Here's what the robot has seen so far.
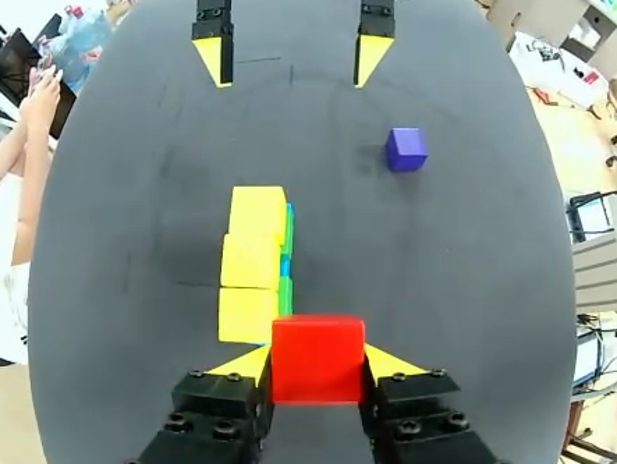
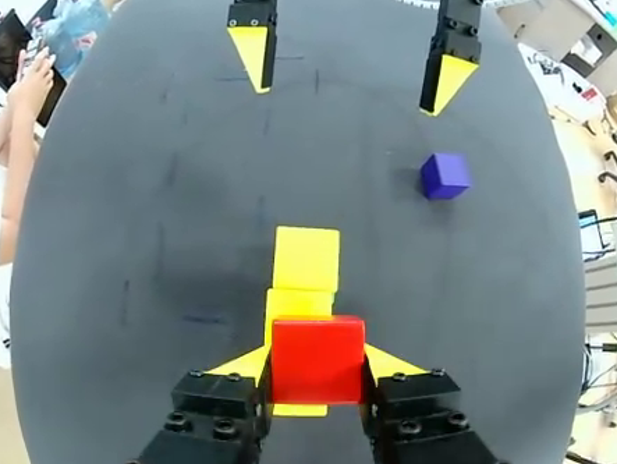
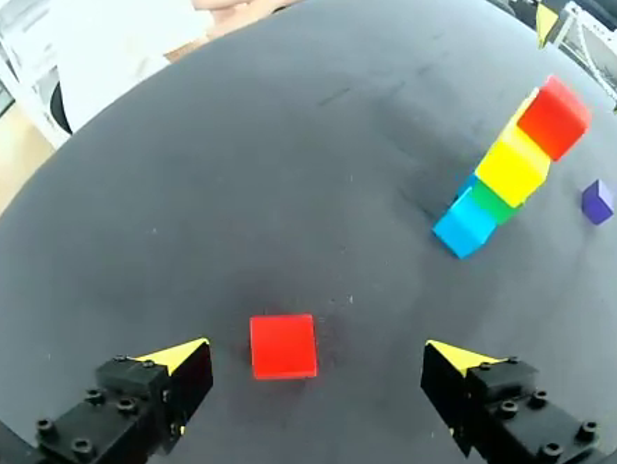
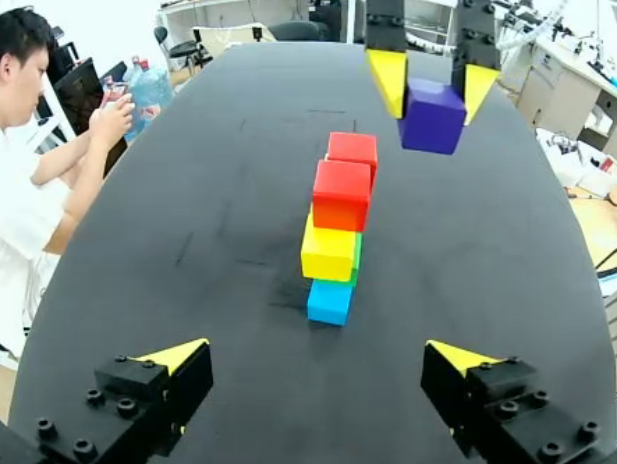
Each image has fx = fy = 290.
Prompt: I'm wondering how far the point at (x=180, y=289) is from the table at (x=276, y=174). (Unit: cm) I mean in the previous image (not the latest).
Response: 10

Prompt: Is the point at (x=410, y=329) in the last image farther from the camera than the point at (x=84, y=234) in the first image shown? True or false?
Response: false

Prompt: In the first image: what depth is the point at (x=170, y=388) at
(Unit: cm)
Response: 22

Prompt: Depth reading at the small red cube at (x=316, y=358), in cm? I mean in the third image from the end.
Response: 9

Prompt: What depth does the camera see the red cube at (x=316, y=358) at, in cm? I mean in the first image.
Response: 9

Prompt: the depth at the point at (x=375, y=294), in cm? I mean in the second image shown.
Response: 22

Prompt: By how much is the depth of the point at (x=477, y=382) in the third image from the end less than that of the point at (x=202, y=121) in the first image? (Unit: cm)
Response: 9

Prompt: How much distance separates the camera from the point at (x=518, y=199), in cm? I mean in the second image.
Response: 25

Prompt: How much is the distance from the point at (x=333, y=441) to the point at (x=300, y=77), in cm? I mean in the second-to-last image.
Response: 29

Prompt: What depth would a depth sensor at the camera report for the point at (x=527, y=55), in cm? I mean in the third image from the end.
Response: 114

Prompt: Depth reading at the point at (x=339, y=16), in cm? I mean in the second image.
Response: 31

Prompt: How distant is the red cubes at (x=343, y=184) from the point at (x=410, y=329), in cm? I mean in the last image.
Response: 14

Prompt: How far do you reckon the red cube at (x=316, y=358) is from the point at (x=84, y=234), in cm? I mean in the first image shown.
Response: 31

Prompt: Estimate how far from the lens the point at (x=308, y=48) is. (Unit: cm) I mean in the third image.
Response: 28

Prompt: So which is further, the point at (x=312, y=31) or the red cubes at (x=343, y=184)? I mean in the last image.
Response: point at (x=312, y=31)

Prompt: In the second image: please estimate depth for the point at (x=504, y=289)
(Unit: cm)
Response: 23

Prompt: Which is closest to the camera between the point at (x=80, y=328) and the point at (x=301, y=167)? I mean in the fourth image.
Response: point at (x=80, y=328)

